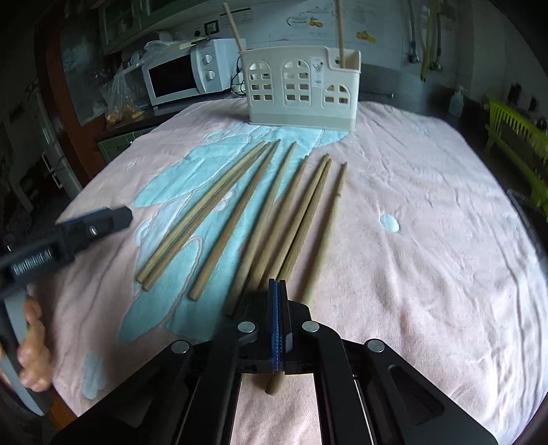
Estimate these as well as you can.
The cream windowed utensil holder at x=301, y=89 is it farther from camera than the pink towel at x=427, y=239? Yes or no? yes
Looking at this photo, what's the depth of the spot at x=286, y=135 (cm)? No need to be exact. 30 centimeters
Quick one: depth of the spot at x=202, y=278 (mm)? 149 millimeters
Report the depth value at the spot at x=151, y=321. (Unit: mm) 129 millimeters
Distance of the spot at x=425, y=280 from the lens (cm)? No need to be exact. 13 centimeters
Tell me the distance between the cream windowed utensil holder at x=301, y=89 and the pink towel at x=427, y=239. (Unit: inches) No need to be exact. 11 inches
